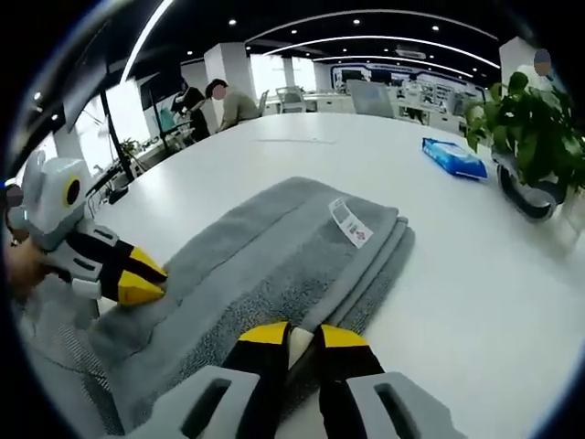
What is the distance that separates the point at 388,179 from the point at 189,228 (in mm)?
306

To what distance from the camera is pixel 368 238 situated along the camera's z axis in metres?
0.161

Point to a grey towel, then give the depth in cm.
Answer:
(275,265), 14.7 cm

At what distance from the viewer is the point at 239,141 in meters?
0.589

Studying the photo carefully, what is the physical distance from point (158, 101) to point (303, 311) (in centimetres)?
200.1

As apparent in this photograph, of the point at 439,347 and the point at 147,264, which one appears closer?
the point at 439,347

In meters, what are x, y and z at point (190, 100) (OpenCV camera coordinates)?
(-1.243, -1.483, 1.541)

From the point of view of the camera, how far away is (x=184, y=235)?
22.0 centimetres

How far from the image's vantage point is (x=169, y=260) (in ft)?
0.596

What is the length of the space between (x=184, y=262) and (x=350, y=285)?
0.161m

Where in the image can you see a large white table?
(476,274)

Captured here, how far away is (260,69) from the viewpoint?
3.504 meters

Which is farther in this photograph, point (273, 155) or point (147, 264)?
point (273, 155)

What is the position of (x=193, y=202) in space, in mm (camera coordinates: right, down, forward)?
(-180, -47, 286)

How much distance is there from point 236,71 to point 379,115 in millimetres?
3071

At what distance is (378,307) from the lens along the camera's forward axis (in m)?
0.127

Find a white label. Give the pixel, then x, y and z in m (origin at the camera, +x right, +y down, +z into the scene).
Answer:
[351, 224], at (0.048, -0.006, 0.175)

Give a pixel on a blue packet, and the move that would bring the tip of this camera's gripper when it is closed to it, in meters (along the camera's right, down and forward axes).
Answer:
[455, 157], offset (0.303, -0.202, 0.144)

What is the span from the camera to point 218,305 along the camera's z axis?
4.87 inches

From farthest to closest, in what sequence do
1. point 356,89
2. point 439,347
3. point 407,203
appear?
point 356,89
point 407,203
point 439,347

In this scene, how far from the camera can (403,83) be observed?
11.222ft
